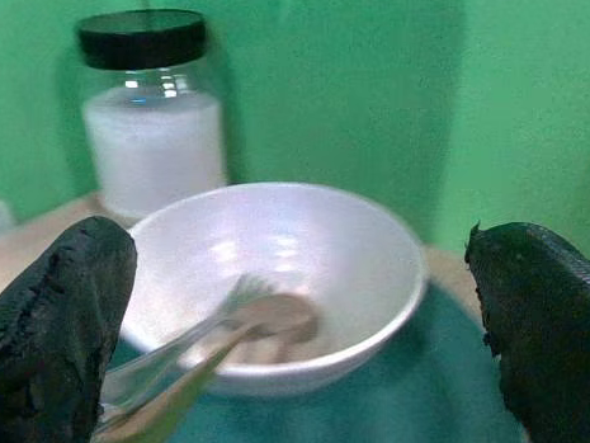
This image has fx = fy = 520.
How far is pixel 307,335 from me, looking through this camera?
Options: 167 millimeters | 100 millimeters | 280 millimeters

280 millimeters

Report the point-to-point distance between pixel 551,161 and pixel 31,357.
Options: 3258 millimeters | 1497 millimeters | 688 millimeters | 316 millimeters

316 millimeters

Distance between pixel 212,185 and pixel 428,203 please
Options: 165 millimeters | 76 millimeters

165 millimeters

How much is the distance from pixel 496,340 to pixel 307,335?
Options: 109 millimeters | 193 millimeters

193 millimeters

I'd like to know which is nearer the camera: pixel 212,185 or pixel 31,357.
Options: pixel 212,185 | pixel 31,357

pixel 31,357

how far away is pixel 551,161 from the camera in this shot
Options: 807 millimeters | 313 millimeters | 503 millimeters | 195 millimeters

313 millimeters

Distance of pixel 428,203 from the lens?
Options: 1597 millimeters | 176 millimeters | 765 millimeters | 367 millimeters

367 millimeters

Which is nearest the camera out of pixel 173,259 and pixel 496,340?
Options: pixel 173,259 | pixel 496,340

pixel 496,340

